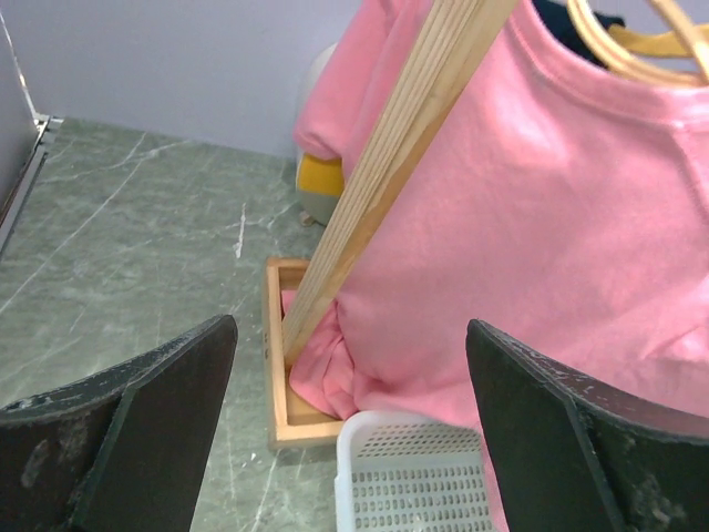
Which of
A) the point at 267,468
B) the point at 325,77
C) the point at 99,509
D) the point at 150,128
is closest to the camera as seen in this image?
the point at 99,509

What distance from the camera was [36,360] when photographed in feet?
1.555

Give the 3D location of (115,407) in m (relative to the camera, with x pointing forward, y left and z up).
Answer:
(0.077, 0.042, -0.025)

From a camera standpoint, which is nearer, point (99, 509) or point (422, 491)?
point (99, 509)

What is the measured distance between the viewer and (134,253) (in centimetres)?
58.0

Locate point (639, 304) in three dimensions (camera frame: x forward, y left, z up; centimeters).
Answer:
(22.2, -14.8, -1.8)

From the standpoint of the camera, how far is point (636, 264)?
223mm

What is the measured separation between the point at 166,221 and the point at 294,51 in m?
0.303

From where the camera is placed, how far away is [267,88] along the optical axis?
2.155 ft

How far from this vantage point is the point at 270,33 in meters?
0.590

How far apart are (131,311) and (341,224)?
339mm

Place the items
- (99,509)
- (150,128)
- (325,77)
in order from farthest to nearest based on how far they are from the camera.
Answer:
(150,128), (325,77), (99,509)

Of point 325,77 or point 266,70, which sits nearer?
point 325,77

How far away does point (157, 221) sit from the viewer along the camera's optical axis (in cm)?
61.7

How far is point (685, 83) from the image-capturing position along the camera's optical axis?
0.204 meters

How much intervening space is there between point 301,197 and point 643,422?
1.899ft

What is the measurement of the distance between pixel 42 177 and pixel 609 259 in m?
0.684

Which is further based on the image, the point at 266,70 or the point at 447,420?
the point at 266,70

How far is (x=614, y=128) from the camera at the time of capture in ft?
0.747

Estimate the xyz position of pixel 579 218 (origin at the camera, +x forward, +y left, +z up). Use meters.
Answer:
(0.249, -0.131, 0.029)

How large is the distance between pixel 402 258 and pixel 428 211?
0.059m

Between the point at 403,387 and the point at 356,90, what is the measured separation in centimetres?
30.8

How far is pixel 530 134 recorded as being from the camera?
0.273 m
